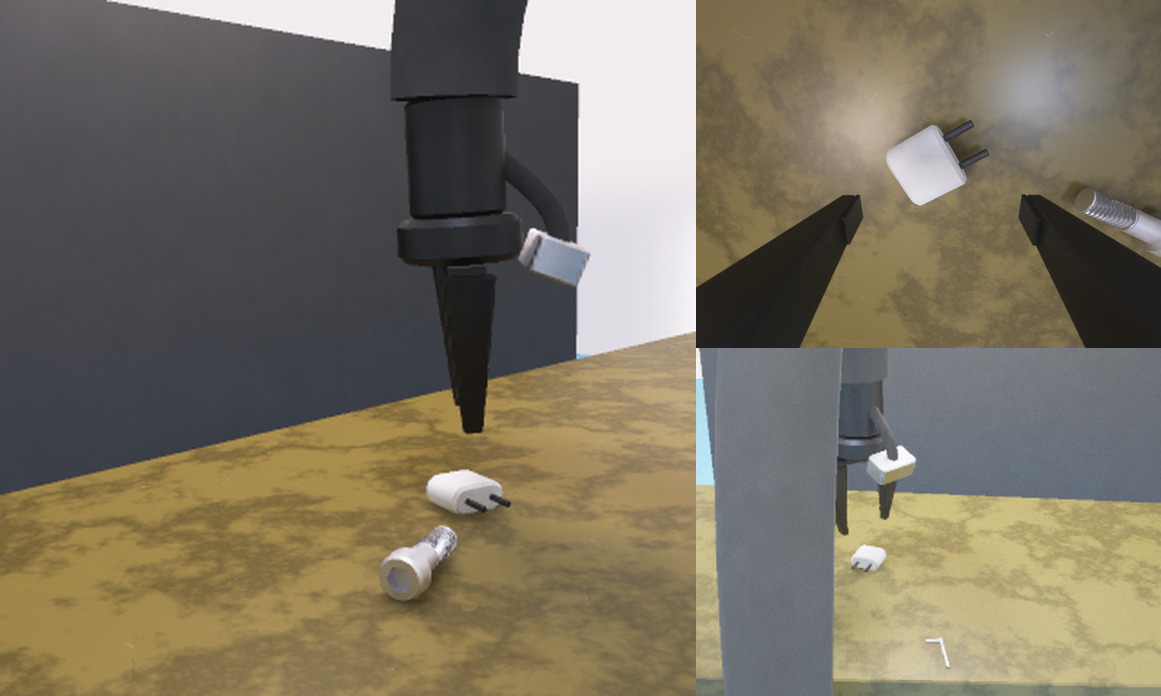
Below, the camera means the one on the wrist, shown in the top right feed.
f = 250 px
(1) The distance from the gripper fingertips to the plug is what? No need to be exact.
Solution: 0.04 metres.
